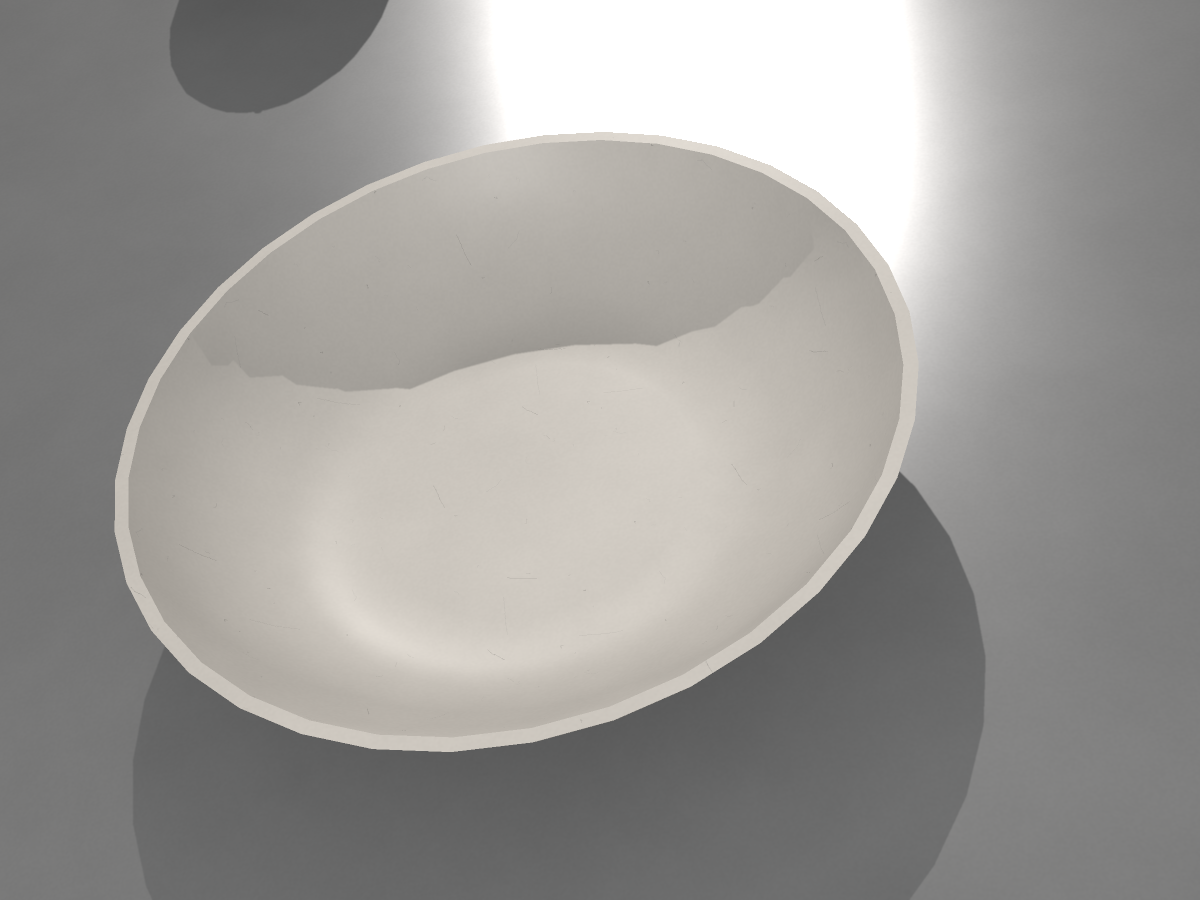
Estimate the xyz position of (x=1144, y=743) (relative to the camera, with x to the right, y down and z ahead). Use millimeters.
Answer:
(99, 53, 322)

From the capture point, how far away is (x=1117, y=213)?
1.353ft

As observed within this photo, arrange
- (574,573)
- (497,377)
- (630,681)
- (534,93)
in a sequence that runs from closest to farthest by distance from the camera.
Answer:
(630,681), (574,573), (497,377), (534,93)

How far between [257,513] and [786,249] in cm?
13.0

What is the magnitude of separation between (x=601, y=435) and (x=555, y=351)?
3.0 centimetres

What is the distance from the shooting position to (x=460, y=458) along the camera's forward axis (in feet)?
1.305

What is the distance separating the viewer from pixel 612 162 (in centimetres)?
41.8

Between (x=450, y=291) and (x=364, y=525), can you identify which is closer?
(x=364, y=525)

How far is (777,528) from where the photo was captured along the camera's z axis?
14.15 inches

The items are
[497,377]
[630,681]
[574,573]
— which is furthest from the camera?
[497,377]

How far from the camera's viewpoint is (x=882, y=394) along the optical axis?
0.357 meters

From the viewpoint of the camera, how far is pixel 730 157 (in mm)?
404

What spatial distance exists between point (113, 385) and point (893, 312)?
199 mm

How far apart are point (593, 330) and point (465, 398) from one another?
34 millimetres

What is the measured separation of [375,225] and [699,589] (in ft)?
0.418

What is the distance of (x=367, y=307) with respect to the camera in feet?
1.382

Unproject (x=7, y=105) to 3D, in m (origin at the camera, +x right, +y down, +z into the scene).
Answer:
(-0.179, -0.104, 0.537)

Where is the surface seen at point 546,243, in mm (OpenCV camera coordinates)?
(-13, -49, 424)

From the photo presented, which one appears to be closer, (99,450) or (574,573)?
(574,573)

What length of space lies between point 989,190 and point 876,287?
73 millimetres

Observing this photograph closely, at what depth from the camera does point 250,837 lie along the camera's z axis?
348 mm

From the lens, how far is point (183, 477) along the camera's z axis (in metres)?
0.386
